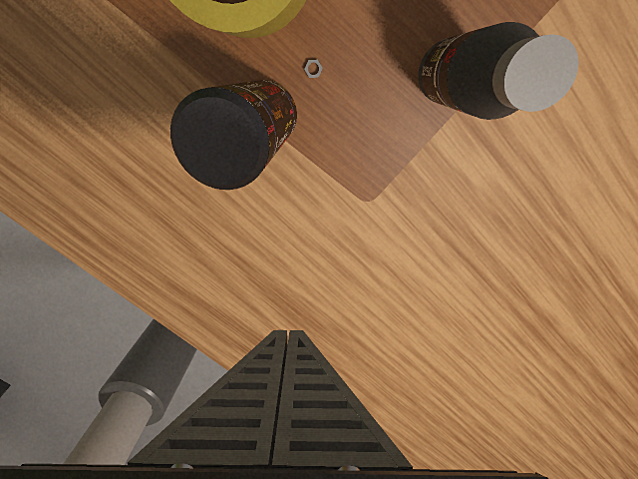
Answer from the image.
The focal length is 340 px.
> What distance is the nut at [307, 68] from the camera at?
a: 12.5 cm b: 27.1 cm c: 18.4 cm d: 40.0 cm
b
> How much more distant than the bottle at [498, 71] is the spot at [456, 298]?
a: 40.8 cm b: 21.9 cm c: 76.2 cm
b
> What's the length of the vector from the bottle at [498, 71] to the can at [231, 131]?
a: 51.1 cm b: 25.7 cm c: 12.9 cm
c
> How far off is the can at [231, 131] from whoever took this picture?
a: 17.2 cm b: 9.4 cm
a
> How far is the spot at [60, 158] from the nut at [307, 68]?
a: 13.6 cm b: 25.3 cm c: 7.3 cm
b
